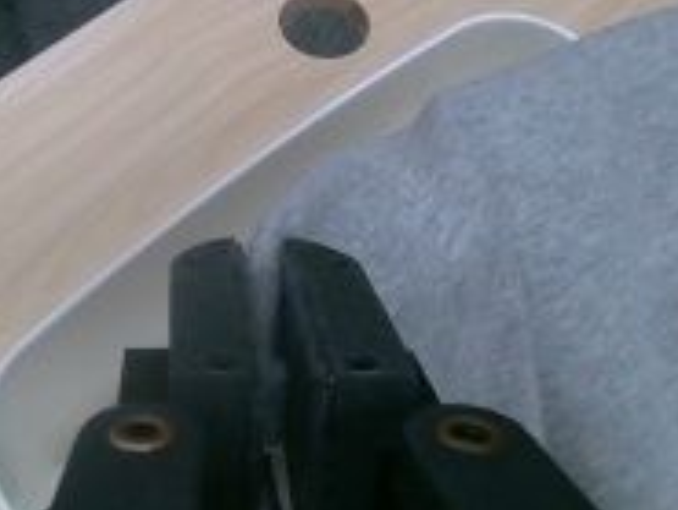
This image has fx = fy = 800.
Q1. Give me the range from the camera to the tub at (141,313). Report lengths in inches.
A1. approx. 11.6 inches

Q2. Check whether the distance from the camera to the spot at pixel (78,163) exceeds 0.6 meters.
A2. no

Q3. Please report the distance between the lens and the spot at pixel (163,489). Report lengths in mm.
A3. approx. 62 millimeters

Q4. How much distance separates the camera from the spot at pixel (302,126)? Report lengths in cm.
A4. approx. 29.6 centimeters

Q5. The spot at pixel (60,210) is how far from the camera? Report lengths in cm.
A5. approx. 36.7 centimeters

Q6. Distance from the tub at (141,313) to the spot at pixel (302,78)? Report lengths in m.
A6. approx. 0.183 meters

